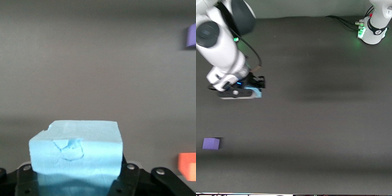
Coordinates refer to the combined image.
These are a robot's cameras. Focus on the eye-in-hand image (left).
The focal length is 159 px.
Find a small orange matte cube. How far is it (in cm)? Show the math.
Position in the image: (194, 166)
Edge pixels: (194, 152), (194, 181)
Size in the image = 181 - 152 = 29 px
Real size ≈ 8.8 cm
Distance = focal length * real size / size in the image = 159 * 8.8 / 29 = 48.2 cm
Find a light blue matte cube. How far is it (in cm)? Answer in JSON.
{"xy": [76, 147], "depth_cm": 11.6}
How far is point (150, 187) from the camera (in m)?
0.101
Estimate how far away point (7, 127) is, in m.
0.554
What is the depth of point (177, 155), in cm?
54.0
